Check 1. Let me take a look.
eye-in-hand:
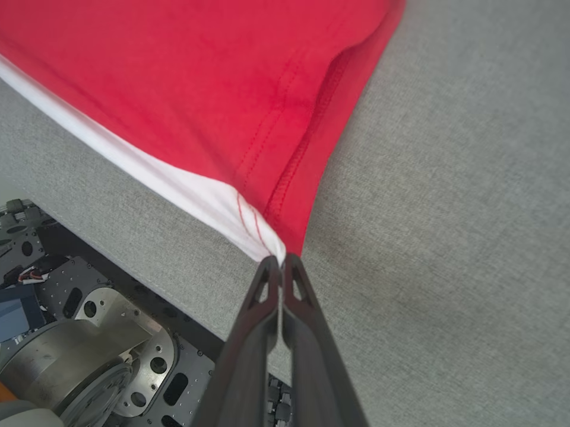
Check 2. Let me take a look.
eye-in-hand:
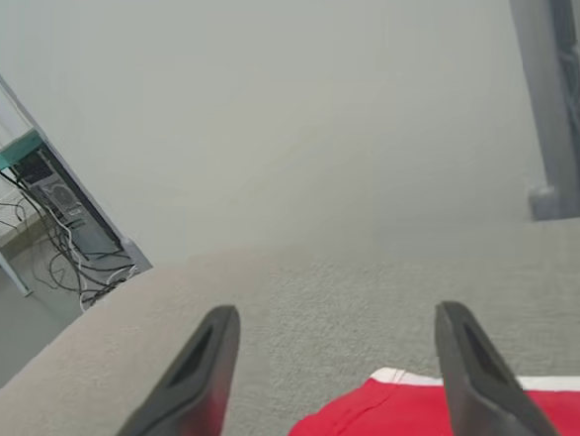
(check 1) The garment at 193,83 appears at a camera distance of 0.166 meters.
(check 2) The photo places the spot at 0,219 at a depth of 2.101 meters.
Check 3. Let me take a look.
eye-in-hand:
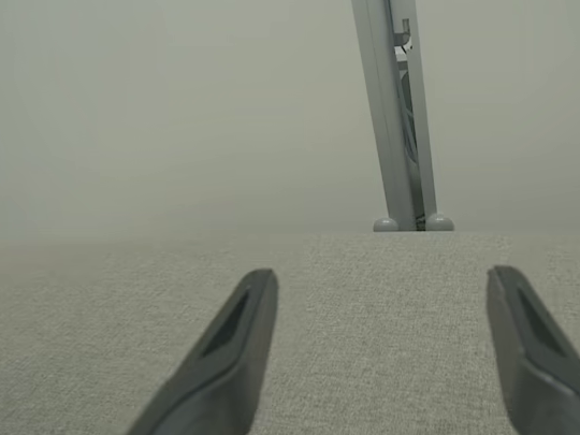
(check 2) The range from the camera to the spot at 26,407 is 0.447 meters.
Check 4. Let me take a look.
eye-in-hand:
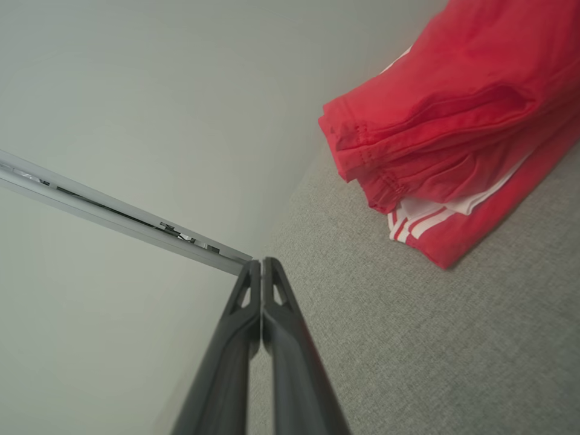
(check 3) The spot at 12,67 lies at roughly 0.893 meters from the camera.
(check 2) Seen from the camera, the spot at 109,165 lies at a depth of 1.043 meters.
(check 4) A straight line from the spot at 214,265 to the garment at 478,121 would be 0.703 meters long.
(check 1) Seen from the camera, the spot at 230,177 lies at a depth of 0.157 meters.
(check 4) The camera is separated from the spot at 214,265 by 0.780 meters.
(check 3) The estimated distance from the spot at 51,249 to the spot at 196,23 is 0.346 meters.
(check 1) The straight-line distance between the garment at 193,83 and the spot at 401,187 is 0.126 meters.
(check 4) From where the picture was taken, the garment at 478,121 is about 0.173 meters away.
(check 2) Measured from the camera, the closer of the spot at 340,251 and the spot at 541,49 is the spot at 340,251.
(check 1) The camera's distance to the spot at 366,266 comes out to 0.161 meters.
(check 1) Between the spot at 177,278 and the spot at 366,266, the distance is 0.121 meters.
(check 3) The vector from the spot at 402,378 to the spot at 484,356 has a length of 0.046 meters.
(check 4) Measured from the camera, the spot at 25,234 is 0.612 meters away.
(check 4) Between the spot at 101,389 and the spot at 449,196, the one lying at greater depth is the spot at 101,389.
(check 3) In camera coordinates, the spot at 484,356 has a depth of 0.267 meters.
